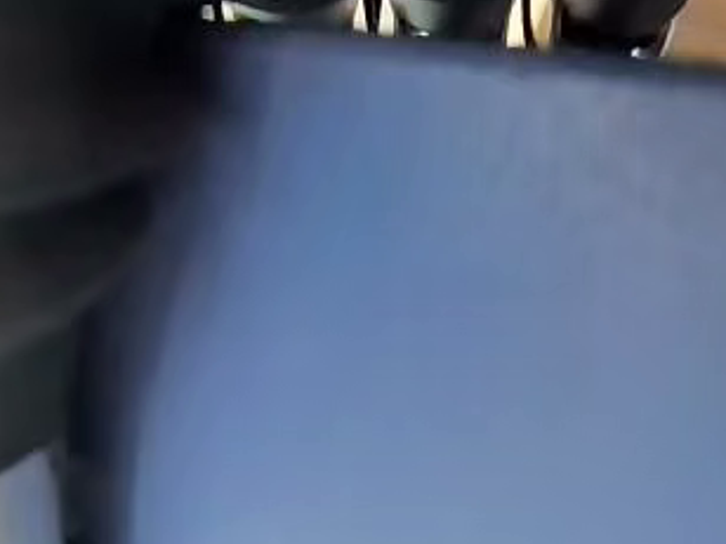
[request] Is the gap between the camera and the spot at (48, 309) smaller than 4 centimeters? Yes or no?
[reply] No
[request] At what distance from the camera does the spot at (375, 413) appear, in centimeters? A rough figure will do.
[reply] Estimated at 7 centimeters.
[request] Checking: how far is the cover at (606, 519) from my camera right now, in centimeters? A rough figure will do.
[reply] Depth: 7 centimeters.
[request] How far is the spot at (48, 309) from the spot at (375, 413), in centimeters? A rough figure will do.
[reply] About 3 centimeters apart.
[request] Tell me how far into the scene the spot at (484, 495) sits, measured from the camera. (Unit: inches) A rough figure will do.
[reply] 3 inches.
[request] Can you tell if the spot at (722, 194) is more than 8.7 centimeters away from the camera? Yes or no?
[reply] No
